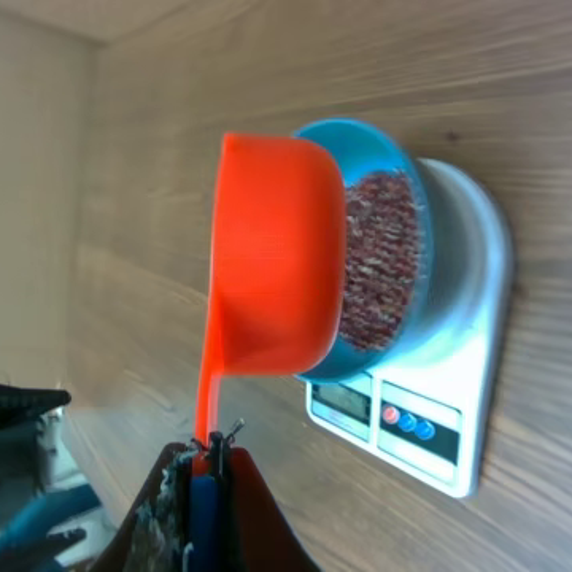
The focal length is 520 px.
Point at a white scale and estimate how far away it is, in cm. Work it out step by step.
Location: (409, 407)
Edge pixels: (381, 458), (499, 215)
Size in the image = √((499 − 381)² + (458 − 215)²) = 270 px
Actual size ≈ 19.3 cm
Depth = focal length × actual size / size in the image = 520 × 19.3 / 270 = 37.2 cm
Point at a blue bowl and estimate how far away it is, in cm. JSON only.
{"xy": [367, 153], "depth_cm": 34.6}
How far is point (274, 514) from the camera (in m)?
0.067
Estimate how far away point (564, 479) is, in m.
0.297
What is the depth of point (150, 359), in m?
0.746
